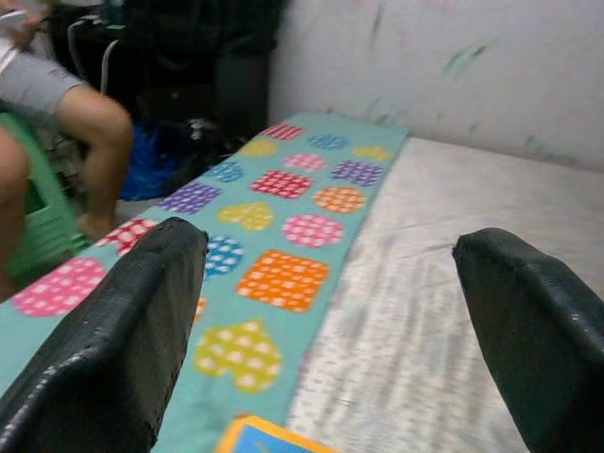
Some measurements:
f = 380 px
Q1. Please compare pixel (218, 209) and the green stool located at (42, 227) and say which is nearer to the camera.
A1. Pixel (218, 209)

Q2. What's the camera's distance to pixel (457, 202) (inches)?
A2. 37.9 inches

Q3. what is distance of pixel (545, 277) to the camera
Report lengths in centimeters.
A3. 7.1 centimeters

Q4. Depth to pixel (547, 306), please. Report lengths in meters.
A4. 0.067 meters

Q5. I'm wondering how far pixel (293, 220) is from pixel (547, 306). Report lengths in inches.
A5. 30.3 inches

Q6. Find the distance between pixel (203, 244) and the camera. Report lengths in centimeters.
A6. 10.1 centimeters

